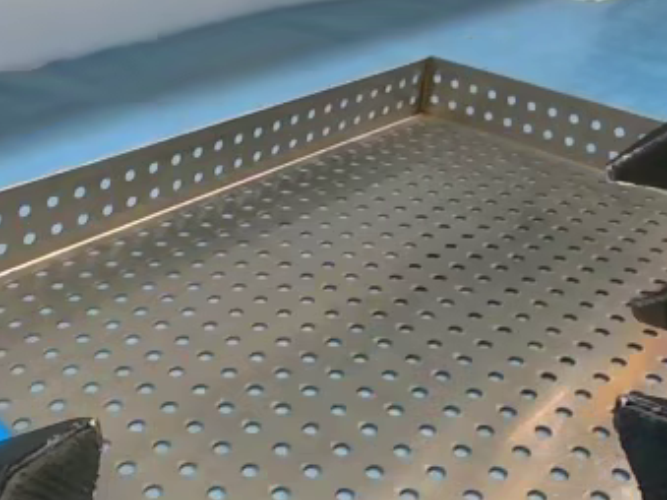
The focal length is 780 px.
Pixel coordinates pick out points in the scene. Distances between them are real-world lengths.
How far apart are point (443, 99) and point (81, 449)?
510 millimetres

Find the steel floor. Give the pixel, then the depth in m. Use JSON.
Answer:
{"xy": [343, 365], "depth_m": 0.313}

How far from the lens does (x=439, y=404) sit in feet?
0.972

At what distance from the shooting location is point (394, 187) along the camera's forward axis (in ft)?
1.517

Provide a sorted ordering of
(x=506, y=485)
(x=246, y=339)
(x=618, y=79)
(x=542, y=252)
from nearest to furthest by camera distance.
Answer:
(x=506, y=485) → (x=246, y=339) → (x=542, y=252) → (x=618, y=79)

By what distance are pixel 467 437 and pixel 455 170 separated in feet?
0.788

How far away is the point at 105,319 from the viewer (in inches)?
13.18

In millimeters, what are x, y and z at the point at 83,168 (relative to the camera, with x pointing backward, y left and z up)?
(-382, 123, 40)

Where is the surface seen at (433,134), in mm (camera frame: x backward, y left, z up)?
(-541, -67, 76)

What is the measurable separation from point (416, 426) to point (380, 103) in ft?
1.012

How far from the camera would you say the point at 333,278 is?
0.371m

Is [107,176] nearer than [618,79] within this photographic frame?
Yes

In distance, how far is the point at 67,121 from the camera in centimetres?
53.9

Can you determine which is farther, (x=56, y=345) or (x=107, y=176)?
(x=107, y=176)

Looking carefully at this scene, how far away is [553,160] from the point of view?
0.510 metres

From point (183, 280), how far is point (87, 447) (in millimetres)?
274

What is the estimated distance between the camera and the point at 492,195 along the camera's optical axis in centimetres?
46.0

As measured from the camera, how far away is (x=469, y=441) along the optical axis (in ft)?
0.914
